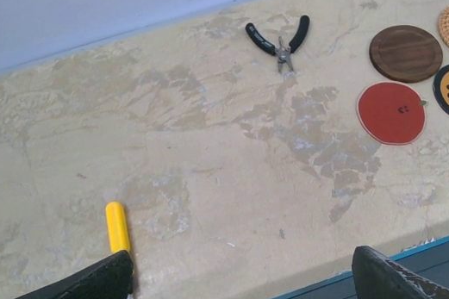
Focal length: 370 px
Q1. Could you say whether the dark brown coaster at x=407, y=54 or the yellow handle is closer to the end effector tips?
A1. yellow handle

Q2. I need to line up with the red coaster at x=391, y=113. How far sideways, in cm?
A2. 15.8 right

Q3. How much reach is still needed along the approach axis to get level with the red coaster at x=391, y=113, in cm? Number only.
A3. 28.0

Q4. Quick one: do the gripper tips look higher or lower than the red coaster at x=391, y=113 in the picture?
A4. lower

